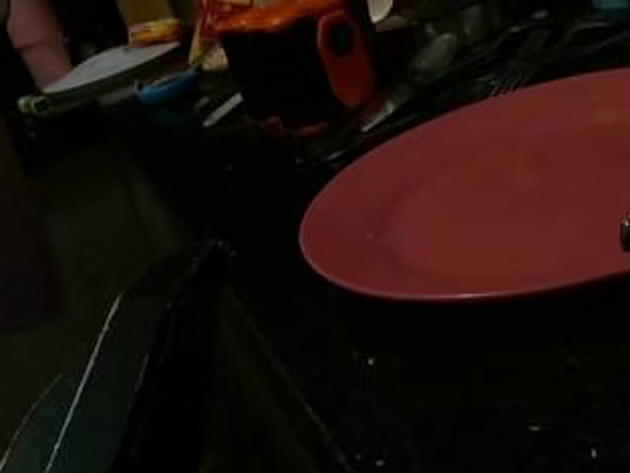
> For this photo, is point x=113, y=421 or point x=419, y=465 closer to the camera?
Point x=113, y=421.
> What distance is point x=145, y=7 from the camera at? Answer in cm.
141 cm.
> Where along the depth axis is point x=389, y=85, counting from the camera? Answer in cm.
60 cm.
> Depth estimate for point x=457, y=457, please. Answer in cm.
23 cm.
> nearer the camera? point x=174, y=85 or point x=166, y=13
Point x=174, y=85.
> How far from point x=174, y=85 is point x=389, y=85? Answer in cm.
40 cm.
